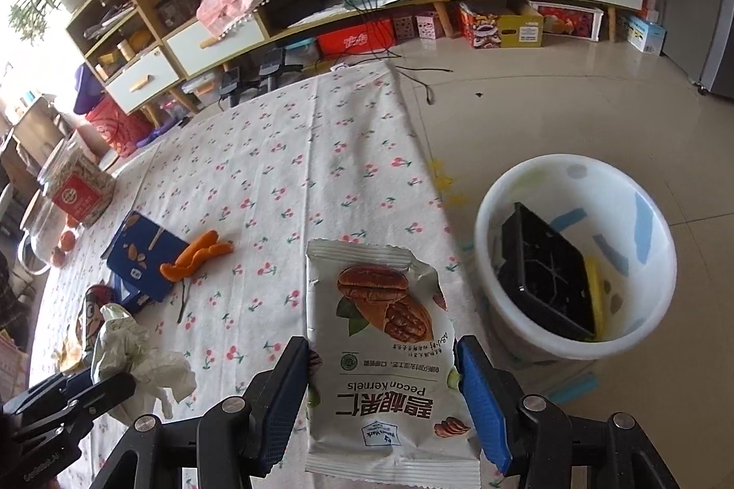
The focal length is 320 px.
Prompt: Teleop here, how wide is the white pecan snack packet so I can set the jaws? No need to be exact.
Response: around 5 cm

Prompt: Which of the white pecan snack packet and the white trash bin is the camera farther from?
Response: the white trash bin

Prompt: The white pecan snack packet at column 386, row 405 and the white trash bin at column 590, row 202: distance? No need to be exact.
Response: around 31 cm

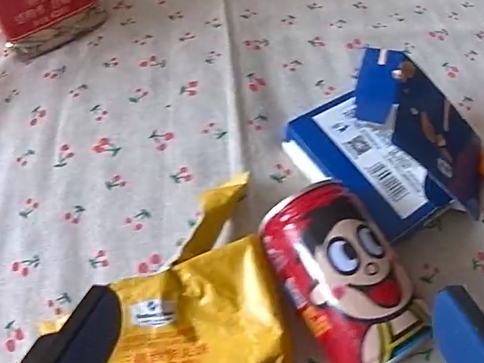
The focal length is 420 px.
Prompt: Teleop here, how wide is the red cartoon drink can so I can set the jaws? No need to be exact.
Response: around 5 cm

Prompt: The yellow snack wrapper at column 203, row 326 and the red cartoon drink can at column 335, row 265: distance? No need to be exact.
Response: around 7 cm

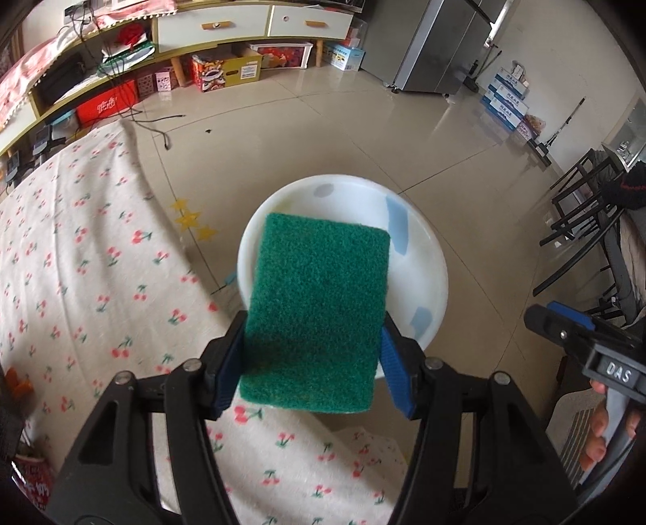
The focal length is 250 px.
Prompt: Teleop here, how wide is the green scouring sponge so I can set the jaws? No need to be exact.
Response: around 5 cm

Prompt: The cherry-print cloth at column 101, row 294 and the green scouring sponge at column 317, row 310: distance? No need to be exact.
Response: around 16 cm

